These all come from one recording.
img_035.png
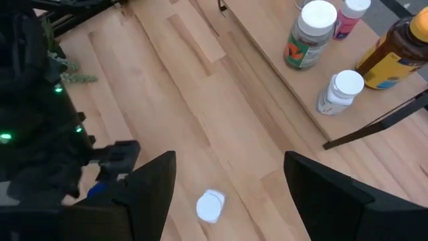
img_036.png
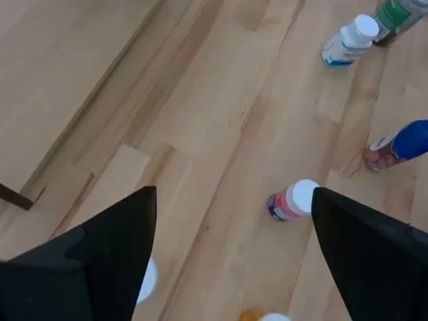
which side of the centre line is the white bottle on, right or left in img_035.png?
Right
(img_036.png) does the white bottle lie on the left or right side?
Right
